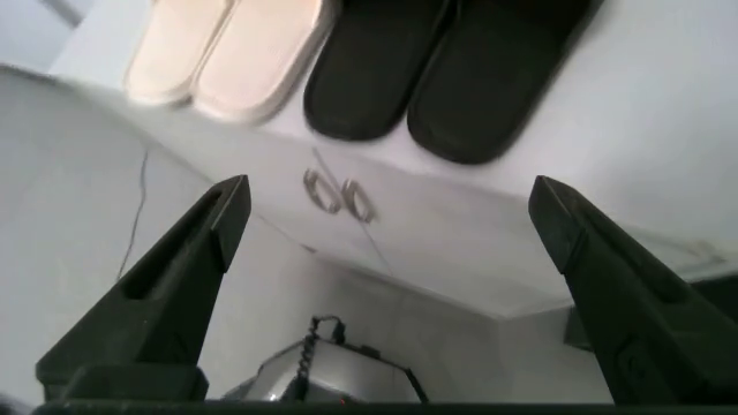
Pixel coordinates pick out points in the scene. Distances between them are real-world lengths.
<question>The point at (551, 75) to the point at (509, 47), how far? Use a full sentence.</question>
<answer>Going straight from the point at (551, 75) to the point at (509, 47) covers 1.8 inches.</answer>
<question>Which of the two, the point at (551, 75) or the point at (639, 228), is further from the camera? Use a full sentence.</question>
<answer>Looking at the point at (551, 75) and the point at (639, 228), the one further back is the point at (551, 75).</answer>
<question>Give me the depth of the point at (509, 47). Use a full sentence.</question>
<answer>The distance between the lens and the point at (509, 47) is 13.0 inches.</answer>
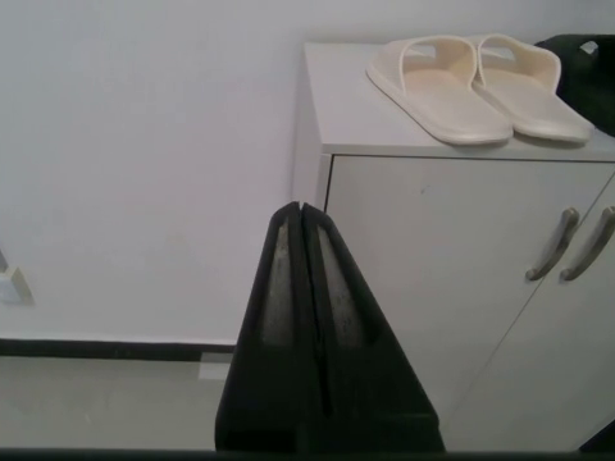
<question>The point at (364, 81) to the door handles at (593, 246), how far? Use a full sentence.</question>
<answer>Going straight from the point at (364, 81) to the door handles at (593, 246) covers 9.4 inches.</answer>
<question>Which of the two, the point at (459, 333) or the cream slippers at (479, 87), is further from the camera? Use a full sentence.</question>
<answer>Looking at the point at (459, 333) and the cream slippers at (479, 87), the one further back is the point at (459, 333).</answer>
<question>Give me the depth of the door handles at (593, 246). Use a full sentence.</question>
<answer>The distance between the lens and the door handles at (593, 246) is 14.7 inches.</answer>
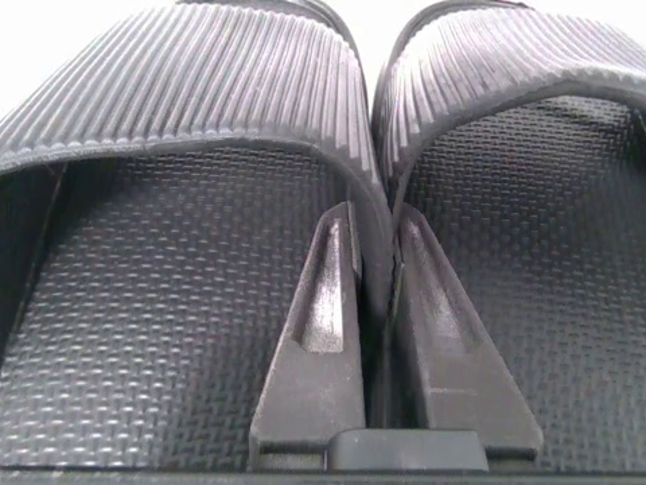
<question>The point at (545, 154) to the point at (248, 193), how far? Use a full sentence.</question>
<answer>Going straight from the point at (545, 154) to the point at (248, 193) covers 4.2 inches.</answer>
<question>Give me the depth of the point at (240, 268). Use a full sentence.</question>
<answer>The distance between the lens and the point at (240, 268) is 5.4 inches.</answer>
